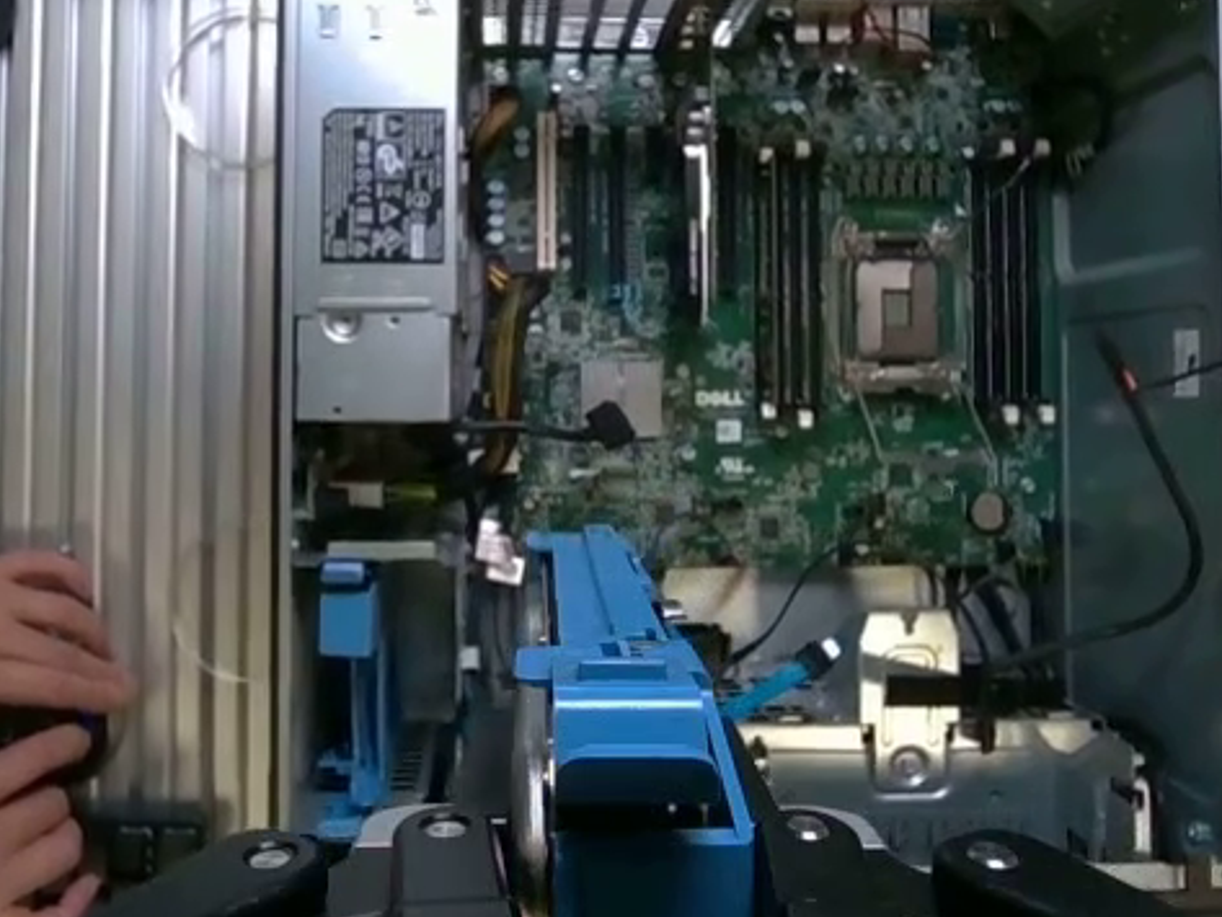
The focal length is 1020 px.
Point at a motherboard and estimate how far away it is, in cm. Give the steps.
Position in the image: (789, 241)
Edges: (758, 47), (776, 566)
Apparent size = √((776 - 758)² + (566 - 47)²) = 519 px
Real size ≈ 29.1 cm
Depth = focal length × real size / apparent size = 1020 × 29.1 / 519 = 57.2 cm
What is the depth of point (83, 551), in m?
0.58
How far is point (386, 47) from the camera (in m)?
0.42
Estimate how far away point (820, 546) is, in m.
0.57
